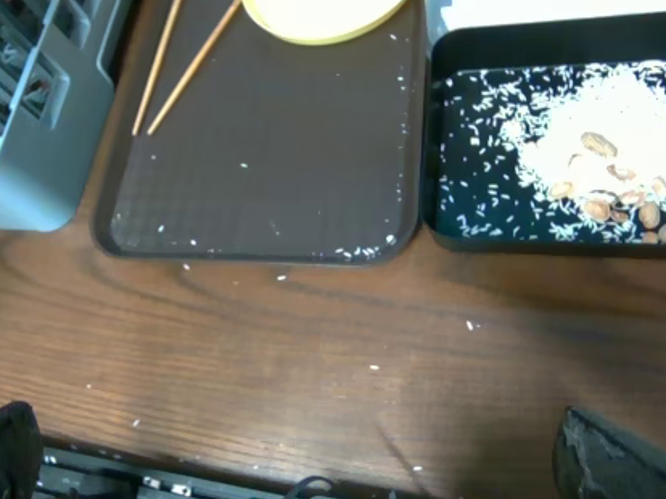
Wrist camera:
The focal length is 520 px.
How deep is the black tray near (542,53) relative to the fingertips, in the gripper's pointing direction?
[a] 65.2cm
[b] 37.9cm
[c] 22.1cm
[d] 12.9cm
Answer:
b
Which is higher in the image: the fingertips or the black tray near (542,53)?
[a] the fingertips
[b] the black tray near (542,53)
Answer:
b
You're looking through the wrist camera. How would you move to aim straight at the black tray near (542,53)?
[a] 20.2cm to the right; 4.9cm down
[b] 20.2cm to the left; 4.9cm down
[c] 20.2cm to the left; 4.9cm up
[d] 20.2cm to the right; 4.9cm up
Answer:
d
